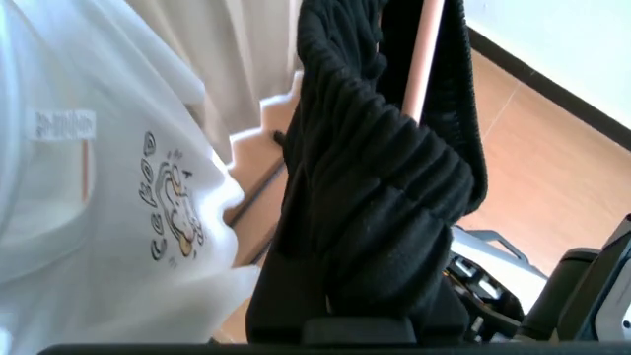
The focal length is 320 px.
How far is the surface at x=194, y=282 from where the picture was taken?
51.5 centimetres, roughly.
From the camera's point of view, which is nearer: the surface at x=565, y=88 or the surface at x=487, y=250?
The surface at x=487, y=250 is nearer.
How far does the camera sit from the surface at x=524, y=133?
Roughly 148.0 centimetres from the viewpoint.
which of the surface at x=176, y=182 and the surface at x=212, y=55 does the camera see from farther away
The surface at x=212, y=55 is further.
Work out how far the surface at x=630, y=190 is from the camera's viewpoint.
I'd say 137.9 centimetres.
